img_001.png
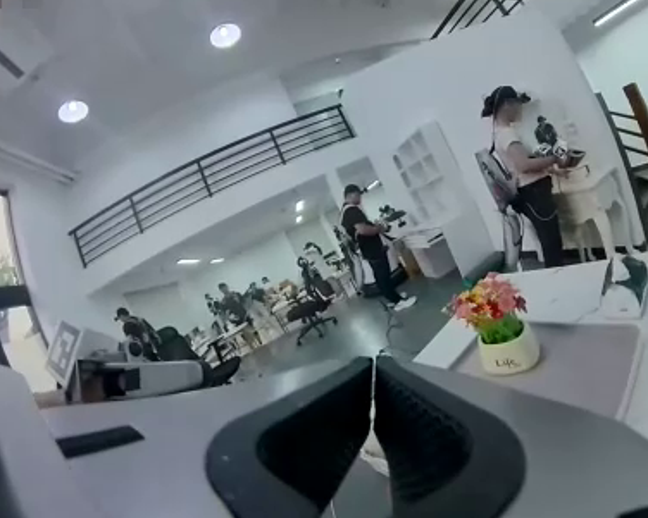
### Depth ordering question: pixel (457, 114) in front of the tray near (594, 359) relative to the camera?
no

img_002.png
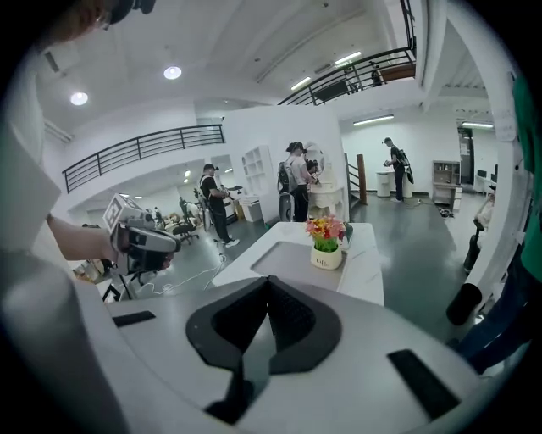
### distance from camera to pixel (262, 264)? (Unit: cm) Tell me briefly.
Somewhere near 59 cm.

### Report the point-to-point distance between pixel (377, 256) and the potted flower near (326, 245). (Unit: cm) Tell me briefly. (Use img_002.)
Estimated: 26 cm.

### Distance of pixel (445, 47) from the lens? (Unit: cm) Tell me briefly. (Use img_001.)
189 cm from the camera.

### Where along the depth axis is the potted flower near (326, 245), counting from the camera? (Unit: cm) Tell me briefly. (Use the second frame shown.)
Approximately 45 cm.

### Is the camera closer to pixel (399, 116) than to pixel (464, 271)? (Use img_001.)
no

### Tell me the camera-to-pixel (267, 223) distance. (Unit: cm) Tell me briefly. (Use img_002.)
Approximately 298 cm.

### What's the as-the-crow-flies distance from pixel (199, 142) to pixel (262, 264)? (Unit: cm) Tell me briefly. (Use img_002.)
~498 cm

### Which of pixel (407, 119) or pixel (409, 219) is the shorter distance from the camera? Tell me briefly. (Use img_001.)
That's pixel (407, 119).

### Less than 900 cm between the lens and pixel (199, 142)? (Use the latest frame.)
yes

